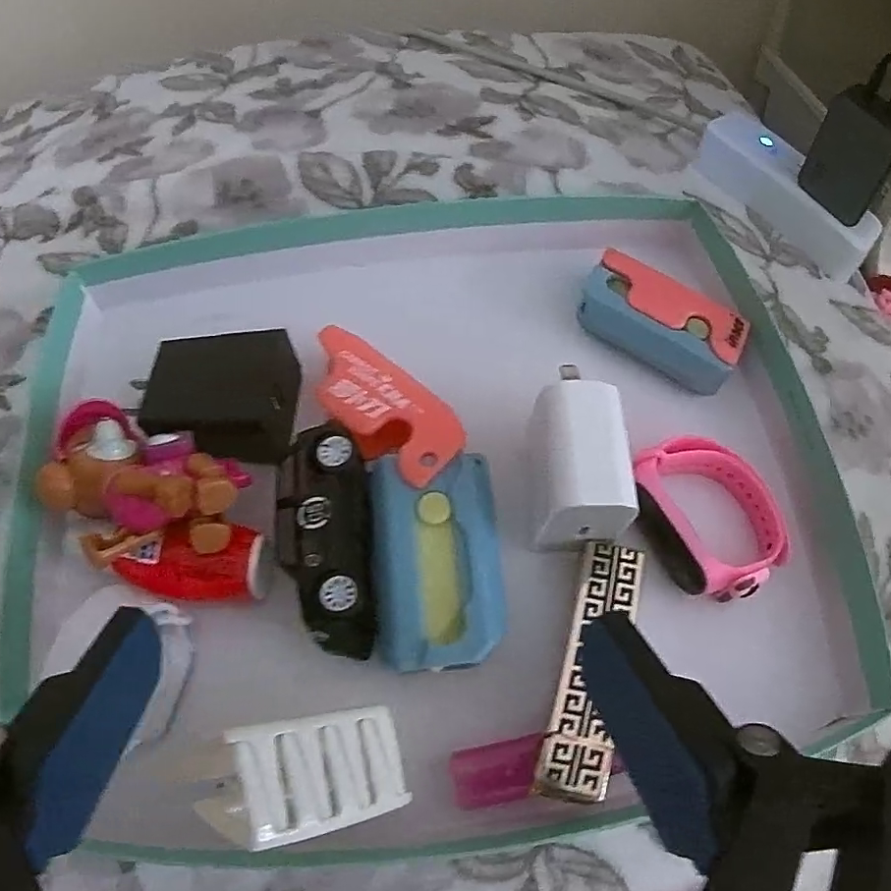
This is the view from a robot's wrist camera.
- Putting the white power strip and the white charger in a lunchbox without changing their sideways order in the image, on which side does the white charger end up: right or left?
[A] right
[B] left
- B
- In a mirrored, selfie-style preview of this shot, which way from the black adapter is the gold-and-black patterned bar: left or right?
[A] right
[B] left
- B
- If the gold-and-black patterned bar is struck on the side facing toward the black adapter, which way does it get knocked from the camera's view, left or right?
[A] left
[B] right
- B
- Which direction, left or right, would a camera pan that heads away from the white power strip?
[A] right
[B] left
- B
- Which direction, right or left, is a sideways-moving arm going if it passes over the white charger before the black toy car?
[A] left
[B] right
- A
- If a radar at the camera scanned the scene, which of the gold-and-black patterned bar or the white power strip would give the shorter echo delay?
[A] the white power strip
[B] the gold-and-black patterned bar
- B
